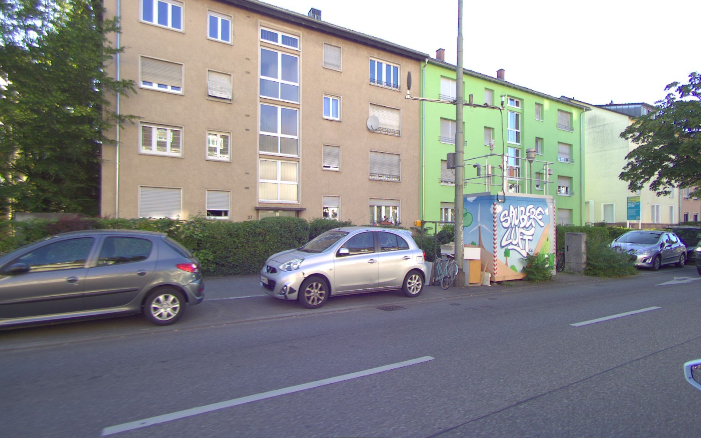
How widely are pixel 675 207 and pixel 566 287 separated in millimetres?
47796

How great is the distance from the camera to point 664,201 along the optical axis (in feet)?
137

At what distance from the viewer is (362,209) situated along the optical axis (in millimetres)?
21205

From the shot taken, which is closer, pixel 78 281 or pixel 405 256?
pixel 78 281

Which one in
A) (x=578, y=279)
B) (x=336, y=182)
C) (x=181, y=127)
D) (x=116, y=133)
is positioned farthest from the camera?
(x=336, y=182)

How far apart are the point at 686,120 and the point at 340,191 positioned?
17653 millimetres

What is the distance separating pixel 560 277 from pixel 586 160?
36582 mm

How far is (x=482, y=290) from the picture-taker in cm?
865

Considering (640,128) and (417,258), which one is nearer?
(417,258)

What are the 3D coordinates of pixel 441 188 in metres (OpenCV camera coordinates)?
(5.89, -2.11, 24.07)

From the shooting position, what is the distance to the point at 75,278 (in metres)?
5.05

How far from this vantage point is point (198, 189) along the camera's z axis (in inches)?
657

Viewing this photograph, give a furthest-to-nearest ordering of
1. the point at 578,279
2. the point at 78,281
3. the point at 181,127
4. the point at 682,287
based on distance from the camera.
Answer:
1. the point at 181,127
2. the point at 578,279
3. the point at 682,287
4. the point at 78,281

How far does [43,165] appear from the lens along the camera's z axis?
13.1m

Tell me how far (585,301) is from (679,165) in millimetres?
17718

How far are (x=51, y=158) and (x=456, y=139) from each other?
14.8 meters

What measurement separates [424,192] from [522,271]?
43.4 ft

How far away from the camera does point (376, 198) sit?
21.8 meters

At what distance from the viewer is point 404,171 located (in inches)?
896

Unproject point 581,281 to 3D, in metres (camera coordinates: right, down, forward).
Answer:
(6.54, 1.64, 10.31)

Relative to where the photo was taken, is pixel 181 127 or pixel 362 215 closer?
pixel 181 127

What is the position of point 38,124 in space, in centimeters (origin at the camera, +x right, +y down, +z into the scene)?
(-1336, -396, 1523)

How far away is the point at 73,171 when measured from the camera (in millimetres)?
13978
